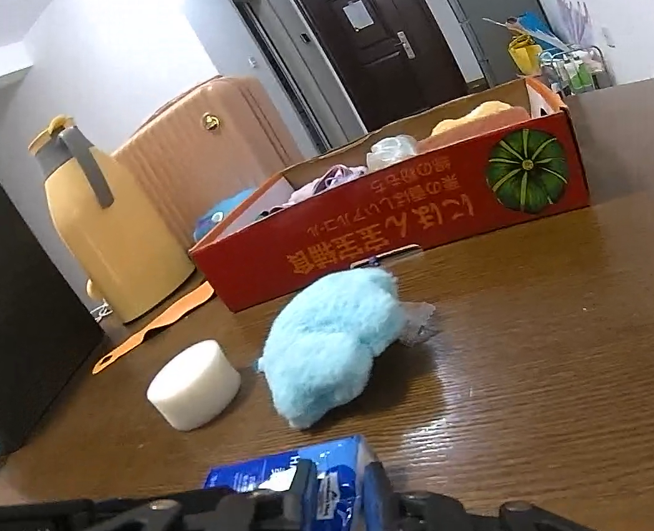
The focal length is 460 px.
- The point at (141, 369) vs the point at (596, 50): is the first one nearer the camera?
(A) Yes
(B) No
- A
- The point at (468, 80) vs the point at (337, 385): is the first one nearer the camera?
(A) Yes
(B) No
- B
- The point at (363, 452) vs the point at (380, 382): is the first one nearer the camera?
(A) Yes
(B) No
- A
- Give me the range from the camera to the point at (504, 345).
(A) 11.4cm
(B) 6.3cm
(C) 3.5cm
(D) 20.6cm
- D
- Measure how far the point at (337, 385) and the point at (468, 80) are from each other.
(A) 3183.0cm
(B) 901.0cm
(C) 479.3cm
(D) 1693.4cm
- C
